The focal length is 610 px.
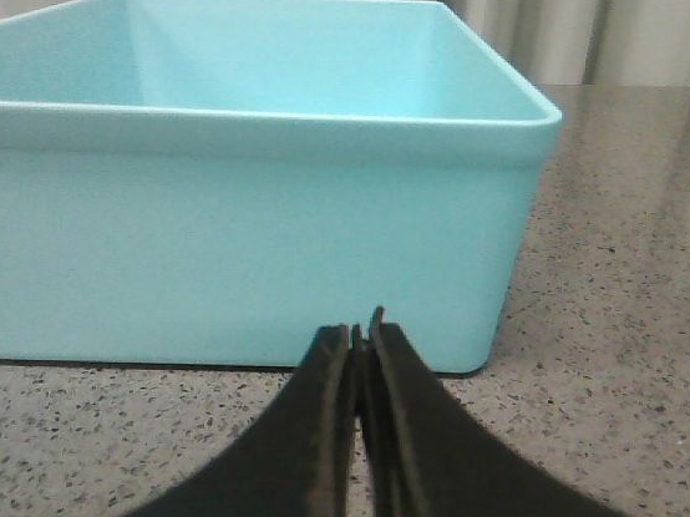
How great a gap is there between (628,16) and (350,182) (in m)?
0.615

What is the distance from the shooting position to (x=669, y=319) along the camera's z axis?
0.267 m

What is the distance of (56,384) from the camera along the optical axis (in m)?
0.222

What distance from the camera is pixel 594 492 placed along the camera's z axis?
0.187 m

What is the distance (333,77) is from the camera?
467 millimetres

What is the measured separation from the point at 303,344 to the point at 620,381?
119 millimetres

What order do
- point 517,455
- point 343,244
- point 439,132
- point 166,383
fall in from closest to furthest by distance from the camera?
1. point 517,455
2. point 439,132
3. point 343,244
4. point 166,383

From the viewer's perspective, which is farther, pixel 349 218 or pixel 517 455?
pixel 349 218

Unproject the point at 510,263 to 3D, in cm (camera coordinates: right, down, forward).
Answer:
(5.5, 0.2, 20.3)

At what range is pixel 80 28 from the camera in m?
0.367

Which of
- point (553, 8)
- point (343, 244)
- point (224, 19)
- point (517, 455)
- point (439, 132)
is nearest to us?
point (517, 455)

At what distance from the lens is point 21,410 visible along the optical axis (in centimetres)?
21.1

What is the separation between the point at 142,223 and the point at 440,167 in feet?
0.310

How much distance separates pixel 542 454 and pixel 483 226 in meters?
0.075

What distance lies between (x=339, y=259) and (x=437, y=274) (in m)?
0.033

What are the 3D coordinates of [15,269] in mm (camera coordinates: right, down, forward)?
(-108, 3, 204)

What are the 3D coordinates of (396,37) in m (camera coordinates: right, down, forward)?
(0.039, -0.166, 0.452)

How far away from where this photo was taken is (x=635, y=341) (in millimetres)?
252

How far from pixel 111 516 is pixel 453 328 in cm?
12.0

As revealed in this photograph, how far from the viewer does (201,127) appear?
0.576 feet

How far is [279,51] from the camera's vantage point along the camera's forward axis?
0.458 m

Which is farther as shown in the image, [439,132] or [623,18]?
[623,18]

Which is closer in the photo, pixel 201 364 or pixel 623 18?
pixel 201 364
